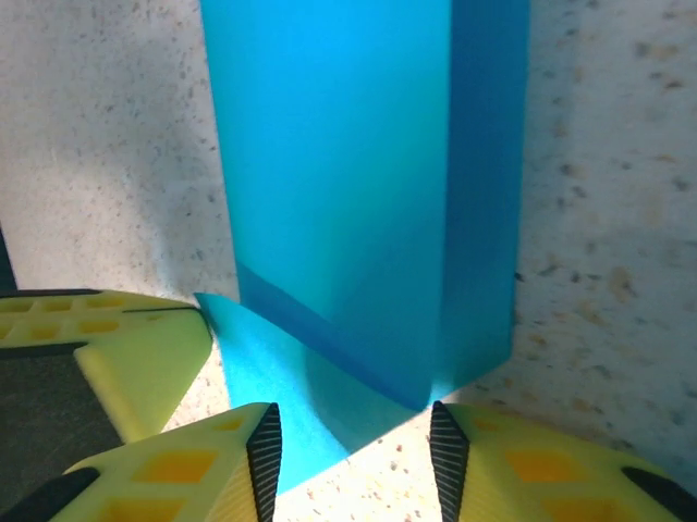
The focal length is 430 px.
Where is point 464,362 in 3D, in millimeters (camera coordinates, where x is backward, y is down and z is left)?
(-80, 18, -21)

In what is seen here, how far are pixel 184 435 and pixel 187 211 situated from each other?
0.11m

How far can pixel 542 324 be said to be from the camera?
7.6 cm

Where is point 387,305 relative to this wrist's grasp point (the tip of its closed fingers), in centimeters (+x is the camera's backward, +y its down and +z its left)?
(0.8, -2.7, -0.6)

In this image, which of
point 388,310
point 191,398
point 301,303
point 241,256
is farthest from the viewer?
point 191,398

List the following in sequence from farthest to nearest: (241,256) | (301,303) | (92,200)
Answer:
1. (92,200)
2. (241,256)
3. (301,303)

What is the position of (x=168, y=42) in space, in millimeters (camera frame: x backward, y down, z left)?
(-144, -76, 62)

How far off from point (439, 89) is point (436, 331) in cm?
4.1

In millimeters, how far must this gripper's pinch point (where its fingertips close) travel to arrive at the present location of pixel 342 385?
14

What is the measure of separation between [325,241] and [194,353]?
6.0cm

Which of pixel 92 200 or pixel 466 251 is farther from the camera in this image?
pixel 92 200

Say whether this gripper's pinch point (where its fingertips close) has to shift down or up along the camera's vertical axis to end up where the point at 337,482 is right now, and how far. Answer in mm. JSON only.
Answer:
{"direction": "down", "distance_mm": 34}

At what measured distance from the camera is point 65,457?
0.331ft

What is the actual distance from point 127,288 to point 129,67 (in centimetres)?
11.8

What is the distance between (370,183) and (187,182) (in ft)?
0.33

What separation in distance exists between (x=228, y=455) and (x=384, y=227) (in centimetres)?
4.7

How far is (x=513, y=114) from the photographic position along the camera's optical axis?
0.07m

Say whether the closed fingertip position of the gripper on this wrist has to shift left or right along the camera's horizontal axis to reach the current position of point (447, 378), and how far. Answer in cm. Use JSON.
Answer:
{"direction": "right", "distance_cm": 1.7}

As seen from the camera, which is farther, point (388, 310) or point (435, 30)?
point (388, 310)

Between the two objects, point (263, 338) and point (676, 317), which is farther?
point (263, 338)

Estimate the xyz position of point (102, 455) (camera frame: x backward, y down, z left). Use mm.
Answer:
(-67, 30, 39)

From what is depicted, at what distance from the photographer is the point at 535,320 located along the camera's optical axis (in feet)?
0.25

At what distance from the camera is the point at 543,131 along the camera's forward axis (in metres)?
0.07

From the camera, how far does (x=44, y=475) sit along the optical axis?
0.10m

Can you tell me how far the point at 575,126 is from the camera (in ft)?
0.21

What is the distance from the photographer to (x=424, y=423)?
10.3 centimetres

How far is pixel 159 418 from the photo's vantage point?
114mm
